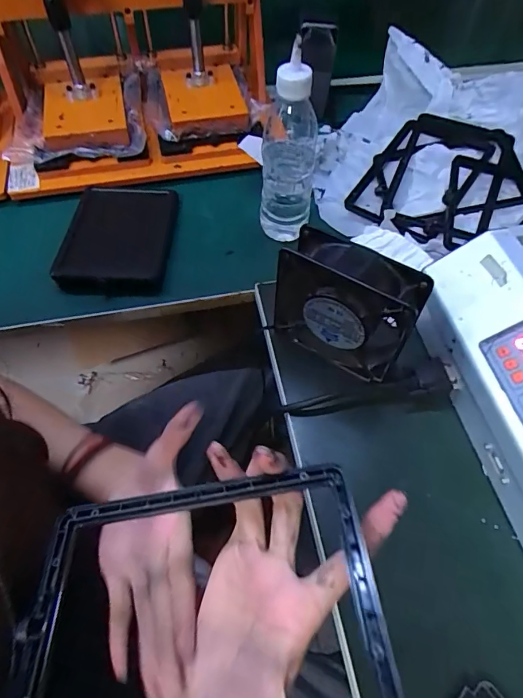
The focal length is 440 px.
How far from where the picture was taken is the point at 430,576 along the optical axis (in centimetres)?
35.4

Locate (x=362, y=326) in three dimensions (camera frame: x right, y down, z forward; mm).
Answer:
(85, -19, 368)

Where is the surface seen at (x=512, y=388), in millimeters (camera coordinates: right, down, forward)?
(181, 29, 317)

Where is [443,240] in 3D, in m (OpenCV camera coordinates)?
(0.206, -0.123, 0.500)

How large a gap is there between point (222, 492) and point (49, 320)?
330mm

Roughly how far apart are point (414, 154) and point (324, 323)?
0.317 metres

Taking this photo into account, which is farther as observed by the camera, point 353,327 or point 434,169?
point 434,169

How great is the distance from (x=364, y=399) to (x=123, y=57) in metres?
0.613

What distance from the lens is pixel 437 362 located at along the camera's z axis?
0.421 m

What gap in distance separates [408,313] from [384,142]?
36.9 centimetres

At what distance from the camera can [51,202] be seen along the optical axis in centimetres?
56.7

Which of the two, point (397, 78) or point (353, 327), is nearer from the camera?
point (353, 327)

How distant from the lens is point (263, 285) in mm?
490

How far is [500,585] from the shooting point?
1.112 feet

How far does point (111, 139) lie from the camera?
0.561 metres

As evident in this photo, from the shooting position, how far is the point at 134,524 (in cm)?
30.3

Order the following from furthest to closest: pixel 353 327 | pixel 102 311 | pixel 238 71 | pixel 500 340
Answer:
pixel 238 71 → pixel 102 311 → pixel 353 327 → pixel 500 340

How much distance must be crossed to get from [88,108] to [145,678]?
0.629m

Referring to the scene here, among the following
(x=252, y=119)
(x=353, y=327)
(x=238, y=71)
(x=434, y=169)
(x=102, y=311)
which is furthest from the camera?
(x=238, y=71)

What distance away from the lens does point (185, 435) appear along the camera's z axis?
0.307 metres

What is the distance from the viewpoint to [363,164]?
59.3 centimetres

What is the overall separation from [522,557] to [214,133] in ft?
1.930
